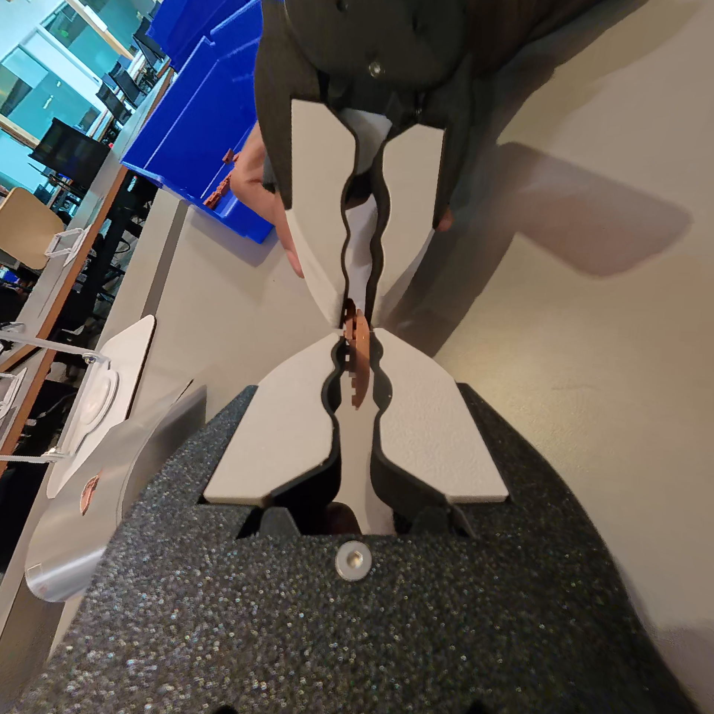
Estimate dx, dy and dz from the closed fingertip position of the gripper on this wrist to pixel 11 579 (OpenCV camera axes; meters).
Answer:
(-0.408, 0.273, 0.211)

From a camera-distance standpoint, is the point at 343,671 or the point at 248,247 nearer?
the point at 343,671

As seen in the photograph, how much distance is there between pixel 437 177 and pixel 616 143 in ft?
0.356

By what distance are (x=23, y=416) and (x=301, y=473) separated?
1702 mm

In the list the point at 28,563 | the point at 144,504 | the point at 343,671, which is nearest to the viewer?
the point at 343,671

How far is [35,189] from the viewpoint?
15.822 feet

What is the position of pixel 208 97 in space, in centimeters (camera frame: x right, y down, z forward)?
(-21.9, -38.2, 44.1)

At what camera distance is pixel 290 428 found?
7.9 cm

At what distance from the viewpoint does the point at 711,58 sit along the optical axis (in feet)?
0.485

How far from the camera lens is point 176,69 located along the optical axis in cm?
76.2

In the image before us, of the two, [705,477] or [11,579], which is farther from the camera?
[11,579]

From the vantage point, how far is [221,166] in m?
0.486

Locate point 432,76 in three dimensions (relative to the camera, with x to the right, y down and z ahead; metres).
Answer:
(0.031, -0.115, 0.122)

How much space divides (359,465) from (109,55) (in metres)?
7.909

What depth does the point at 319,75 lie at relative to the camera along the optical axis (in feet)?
0.397

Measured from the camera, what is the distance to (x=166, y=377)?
33.5 centimetres

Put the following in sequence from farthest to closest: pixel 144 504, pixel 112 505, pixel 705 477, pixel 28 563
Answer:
pixel 28 563 > pixel 112 505 > pixel 705 477 > pixel 144 504

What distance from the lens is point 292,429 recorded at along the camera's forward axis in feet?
0.260

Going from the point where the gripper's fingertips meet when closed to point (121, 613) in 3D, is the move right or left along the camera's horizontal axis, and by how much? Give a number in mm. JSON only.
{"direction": "left", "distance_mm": 36}

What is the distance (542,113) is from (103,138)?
6.317 m

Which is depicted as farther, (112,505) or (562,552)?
(112,505)

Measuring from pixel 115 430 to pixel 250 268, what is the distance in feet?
0.695

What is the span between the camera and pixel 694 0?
0.163m

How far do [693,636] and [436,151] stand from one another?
0.191 meters

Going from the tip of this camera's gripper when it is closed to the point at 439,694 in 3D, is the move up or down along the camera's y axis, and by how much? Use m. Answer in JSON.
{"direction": "down", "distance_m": 0.051}

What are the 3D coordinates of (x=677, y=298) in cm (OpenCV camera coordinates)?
(13.0, -2.4, 12.1)

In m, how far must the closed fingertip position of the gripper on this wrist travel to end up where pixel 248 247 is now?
0.261
